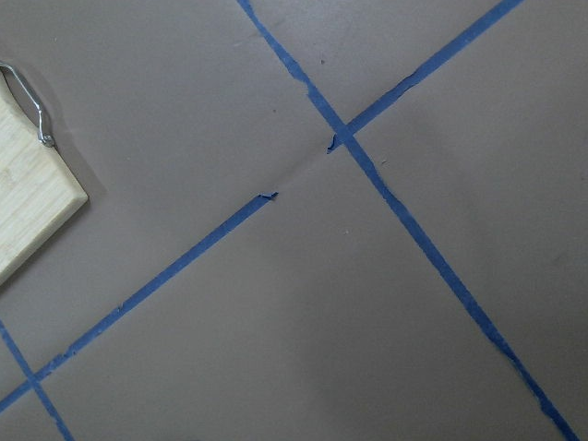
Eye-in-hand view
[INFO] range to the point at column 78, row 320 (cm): 41
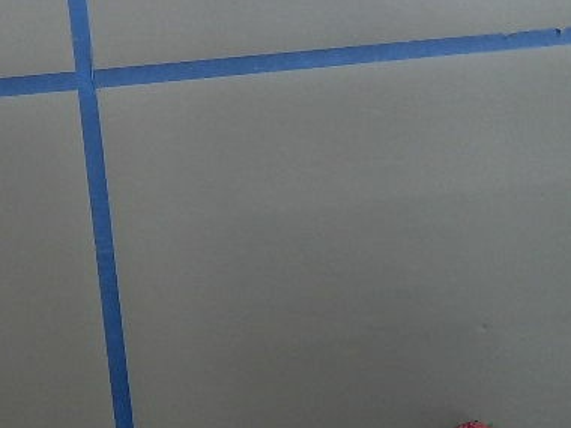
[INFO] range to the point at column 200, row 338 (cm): 38
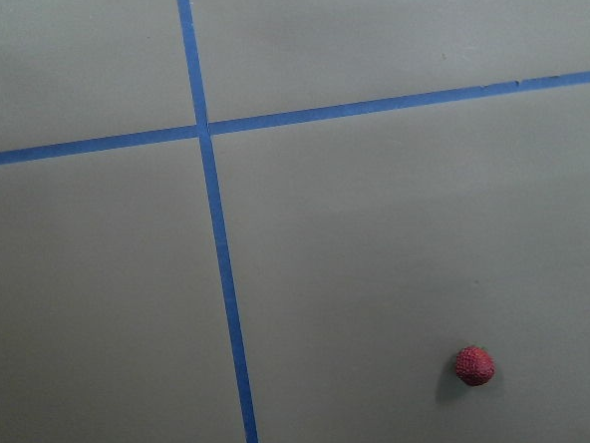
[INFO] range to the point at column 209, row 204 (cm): 37
